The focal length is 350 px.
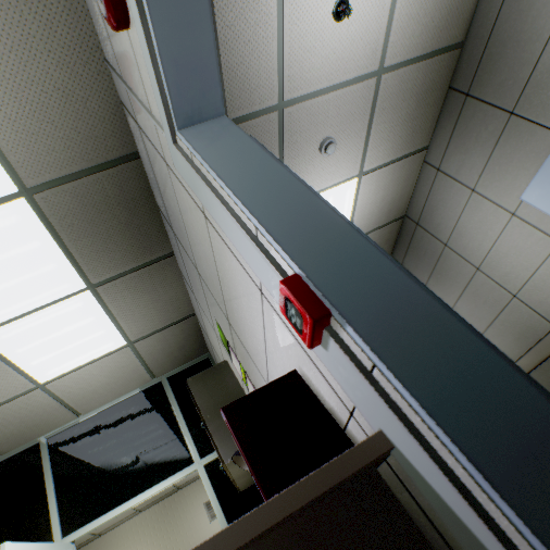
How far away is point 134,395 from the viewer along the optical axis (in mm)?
4338

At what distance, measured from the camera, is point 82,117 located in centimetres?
219

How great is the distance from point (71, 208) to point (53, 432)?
313 cm

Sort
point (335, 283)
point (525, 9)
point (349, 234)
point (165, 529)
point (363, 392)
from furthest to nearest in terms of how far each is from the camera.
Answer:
point (165, 529), point (525, 9), point (349, 234), point (335, 283), point (363, 392)

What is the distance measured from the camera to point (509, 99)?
3.43m

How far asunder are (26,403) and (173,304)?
1.93 m

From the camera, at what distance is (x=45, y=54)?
1917 mm

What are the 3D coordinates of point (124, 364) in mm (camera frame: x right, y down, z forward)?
(-1791, 1069, 3933)

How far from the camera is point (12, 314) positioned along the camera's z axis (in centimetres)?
275

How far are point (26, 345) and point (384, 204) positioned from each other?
14.1 ft

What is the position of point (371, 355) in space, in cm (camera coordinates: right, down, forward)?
(19, 17, 71)

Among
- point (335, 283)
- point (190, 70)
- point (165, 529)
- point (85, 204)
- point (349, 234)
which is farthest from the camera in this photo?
point (165, 529)

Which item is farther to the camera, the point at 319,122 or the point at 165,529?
the point at 165,529

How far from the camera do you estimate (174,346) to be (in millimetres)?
4217

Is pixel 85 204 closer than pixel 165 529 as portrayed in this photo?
Yes

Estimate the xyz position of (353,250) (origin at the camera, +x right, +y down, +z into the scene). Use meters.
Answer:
(0.19, -0.06, 0.89)

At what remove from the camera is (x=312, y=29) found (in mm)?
2674

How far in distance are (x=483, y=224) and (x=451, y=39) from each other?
1.84 metres

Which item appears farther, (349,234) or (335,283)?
(349,234)

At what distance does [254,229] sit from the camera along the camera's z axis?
100 centimetres

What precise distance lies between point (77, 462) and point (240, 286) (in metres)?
3.87

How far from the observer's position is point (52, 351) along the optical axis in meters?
3.23

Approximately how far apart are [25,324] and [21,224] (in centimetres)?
103
